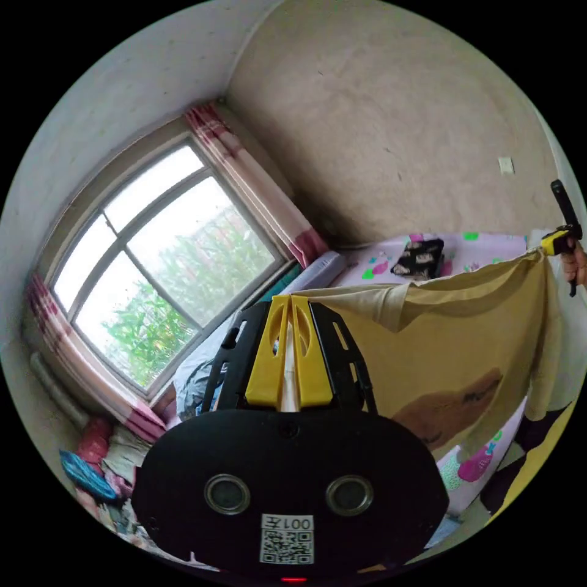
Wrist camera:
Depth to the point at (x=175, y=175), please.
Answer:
I'd estimate 136.3cm.
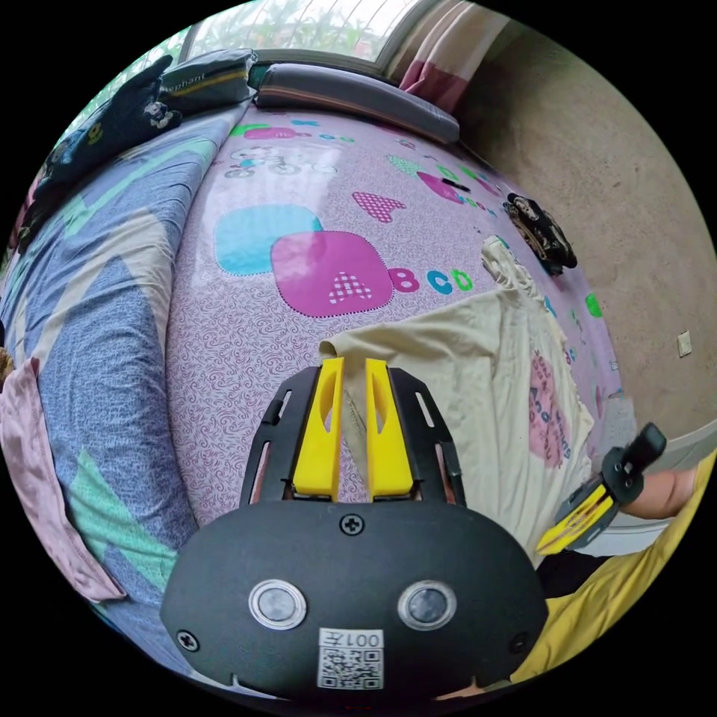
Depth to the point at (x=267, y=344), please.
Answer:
I'd estimate 20.0cm.
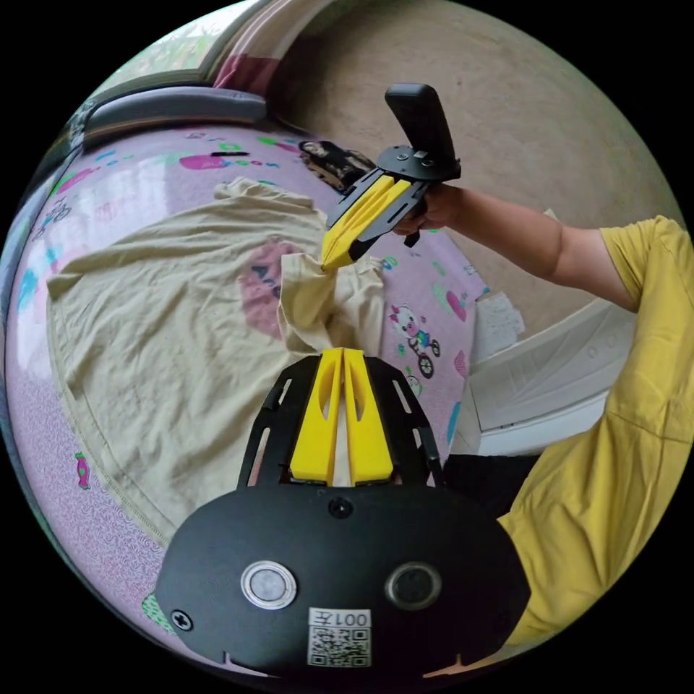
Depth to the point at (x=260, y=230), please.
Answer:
I'd estimate 32.5cm.
